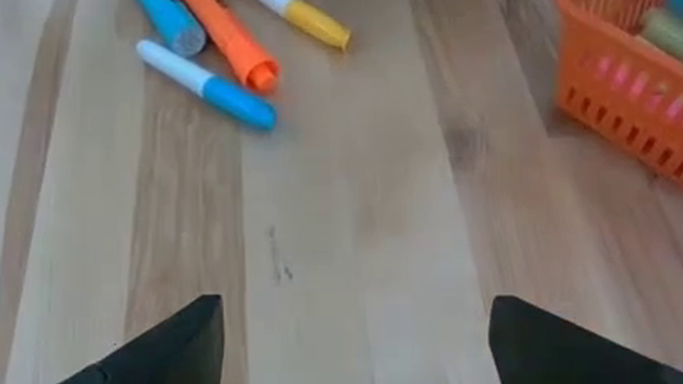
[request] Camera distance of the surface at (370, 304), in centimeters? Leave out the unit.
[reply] 20.0
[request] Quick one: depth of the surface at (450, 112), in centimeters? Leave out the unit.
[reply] 24.6
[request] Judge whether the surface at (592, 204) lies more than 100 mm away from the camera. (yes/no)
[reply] Yes.
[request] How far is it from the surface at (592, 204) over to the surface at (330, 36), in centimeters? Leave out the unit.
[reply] 13.7
